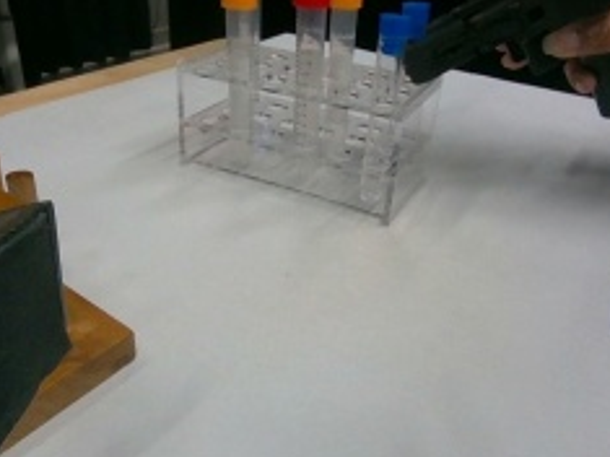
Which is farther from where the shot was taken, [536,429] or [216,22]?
[216,22]

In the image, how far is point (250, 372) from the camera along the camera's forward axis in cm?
23.5

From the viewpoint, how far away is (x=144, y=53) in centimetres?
273.3

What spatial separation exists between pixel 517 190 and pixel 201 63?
0.231m

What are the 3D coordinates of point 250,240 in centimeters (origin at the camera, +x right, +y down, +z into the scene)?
(-3.1, 0.6, 31.9)

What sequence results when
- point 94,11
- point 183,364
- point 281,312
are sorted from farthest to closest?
point 94,11 > point 281,312 > point 183,364

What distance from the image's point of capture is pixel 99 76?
2.005 ft

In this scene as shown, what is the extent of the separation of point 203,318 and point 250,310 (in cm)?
2.2

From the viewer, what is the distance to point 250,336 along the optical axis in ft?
0.829

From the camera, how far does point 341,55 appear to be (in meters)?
0.365

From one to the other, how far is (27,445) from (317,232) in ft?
0.607

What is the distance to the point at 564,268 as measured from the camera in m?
0.313

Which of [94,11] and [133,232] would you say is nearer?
[133,232]

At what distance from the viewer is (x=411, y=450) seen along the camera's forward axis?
0.685ft

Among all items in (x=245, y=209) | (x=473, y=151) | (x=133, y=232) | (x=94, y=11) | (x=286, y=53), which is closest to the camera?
(x=133, y=232)

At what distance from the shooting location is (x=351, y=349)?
251 millimetres

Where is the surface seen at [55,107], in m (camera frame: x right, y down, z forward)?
(-0.213, -0.103, 0.469)

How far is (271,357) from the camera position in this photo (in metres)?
0.243

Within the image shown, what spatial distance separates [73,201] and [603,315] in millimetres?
301

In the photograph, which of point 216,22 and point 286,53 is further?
point 216,22

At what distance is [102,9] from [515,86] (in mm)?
2321

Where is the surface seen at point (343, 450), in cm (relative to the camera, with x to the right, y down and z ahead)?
(1.4, 8.0, 20.6)

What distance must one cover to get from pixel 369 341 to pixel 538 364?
0.073m
